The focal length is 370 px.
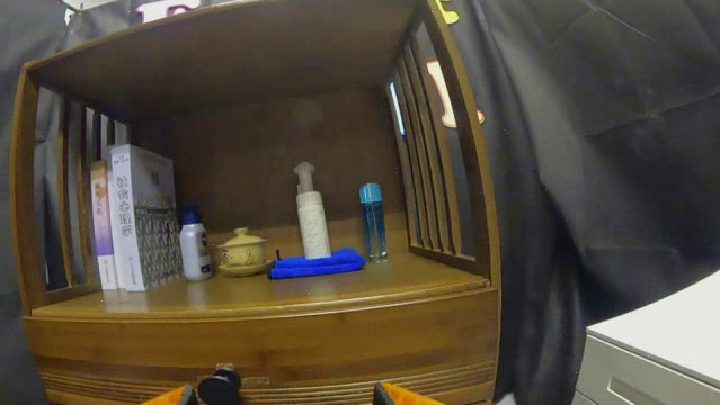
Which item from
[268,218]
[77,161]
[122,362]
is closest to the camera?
[122,362]

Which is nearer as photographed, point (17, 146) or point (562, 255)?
point (17, 146)

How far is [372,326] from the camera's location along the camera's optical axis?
0.323 m

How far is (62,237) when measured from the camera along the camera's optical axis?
400mm

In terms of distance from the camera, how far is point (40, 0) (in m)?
0.866

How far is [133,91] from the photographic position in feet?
1.659

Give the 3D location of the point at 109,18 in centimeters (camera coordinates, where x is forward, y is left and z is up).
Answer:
(116.6, 102.8, 99.6)

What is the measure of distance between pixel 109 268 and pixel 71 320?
0.630ft

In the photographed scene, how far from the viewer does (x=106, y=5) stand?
1.169 m

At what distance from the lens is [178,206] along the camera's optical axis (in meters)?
0.657

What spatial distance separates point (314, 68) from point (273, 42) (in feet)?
0.385

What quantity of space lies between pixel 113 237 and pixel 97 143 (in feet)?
0.660

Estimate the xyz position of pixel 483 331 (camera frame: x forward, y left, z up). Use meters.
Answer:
(0.332, -0.129, -0.140)

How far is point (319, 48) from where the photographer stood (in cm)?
50.6

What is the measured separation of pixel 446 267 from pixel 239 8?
1.454ft

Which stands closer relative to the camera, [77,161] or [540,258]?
[77,161]

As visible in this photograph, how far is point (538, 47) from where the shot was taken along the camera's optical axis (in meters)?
1.077

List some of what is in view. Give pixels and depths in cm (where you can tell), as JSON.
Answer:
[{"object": "white pump bottle", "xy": [314, 215], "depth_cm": 60.1}, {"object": "wooden cabinet", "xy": [270, 344], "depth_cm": 31.2}, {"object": "slim blue bottle", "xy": [373, 223], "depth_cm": 60.2}, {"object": "countertop", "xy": [270, 287]}, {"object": "lidded ceramic pot", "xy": [245, 251], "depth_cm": 54.6}, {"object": "folded blue cloth", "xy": [317, 264], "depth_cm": 51.4}]
